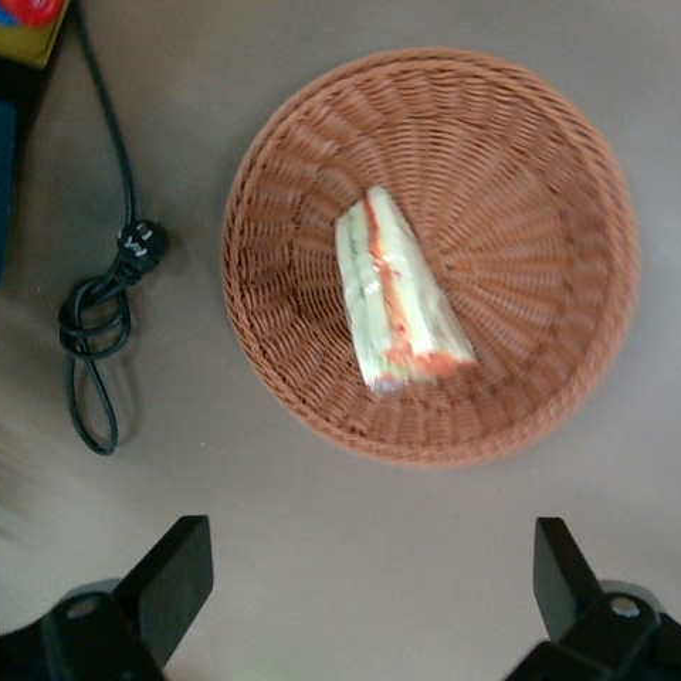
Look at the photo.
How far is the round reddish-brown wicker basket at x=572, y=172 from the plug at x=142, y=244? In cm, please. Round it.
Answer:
33 cm
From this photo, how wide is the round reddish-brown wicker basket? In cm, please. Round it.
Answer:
29 cm
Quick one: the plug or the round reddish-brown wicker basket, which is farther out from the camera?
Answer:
the plug
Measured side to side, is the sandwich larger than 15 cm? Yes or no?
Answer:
no
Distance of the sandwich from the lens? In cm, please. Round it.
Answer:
34 cm
